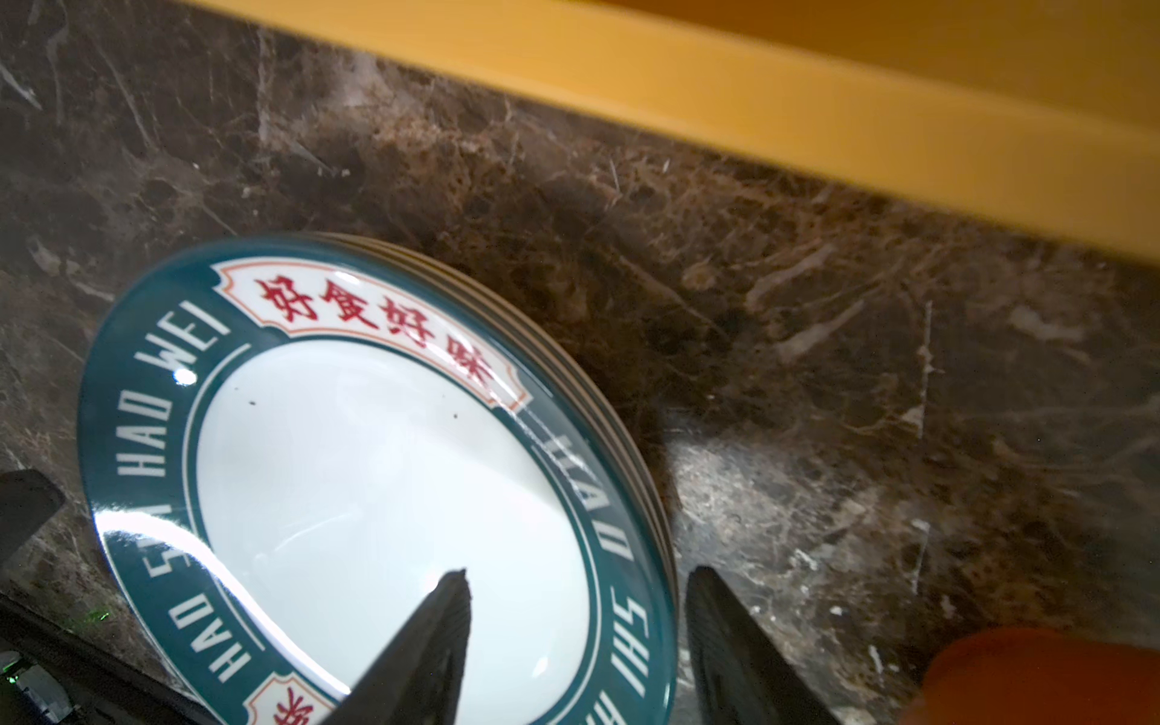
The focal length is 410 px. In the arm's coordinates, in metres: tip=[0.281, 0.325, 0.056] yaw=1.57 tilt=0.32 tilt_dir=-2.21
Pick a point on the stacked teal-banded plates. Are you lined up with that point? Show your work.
Stacked teal-banded plates: at (376, 478)
Where the gripper would land: (590, 544)
Gap right in the image ≈ -0.074 m
Gap up in the image ≈ 0.003 m
Image right, in the arm's axes = (cos(yaw), sin(yaw)) = (cos(1.57), sin(1.57)) = (0.001, 1.000)
Image up, in the arm's axes = (-sin(yaw), cos(yaw)) = (-1.000, 0.001)
Move = gap right × image right + gap up × image up = -0.074 × (0.001, 1.000) + 0.003 × (-1.000, 0.001) = (-0.003, -0.074) m
New position = tip + move = (0.281, 0.325) + (-0.003, -0.074) = (0.278, 0.251) m
Length of the move = √((-0.003)² + (-0.074)²) = 0.074 m
Lined up (within 0.02 m)? 0.074 ≥ 0.02, so no
